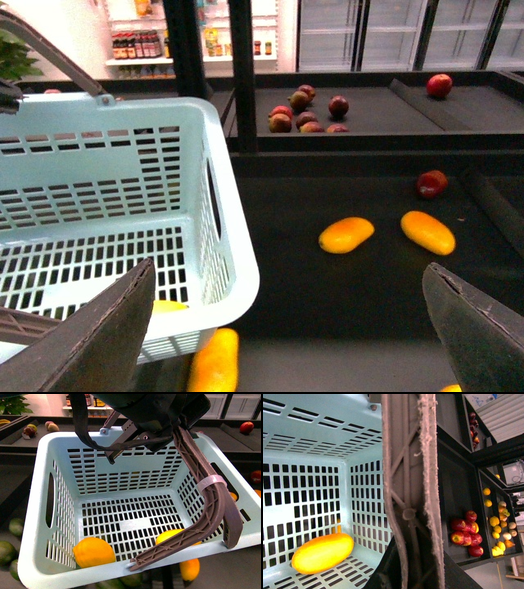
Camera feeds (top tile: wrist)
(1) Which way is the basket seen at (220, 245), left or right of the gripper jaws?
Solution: left
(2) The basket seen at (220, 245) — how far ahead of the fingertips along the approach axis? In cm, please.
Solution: about 15.8 centimeters
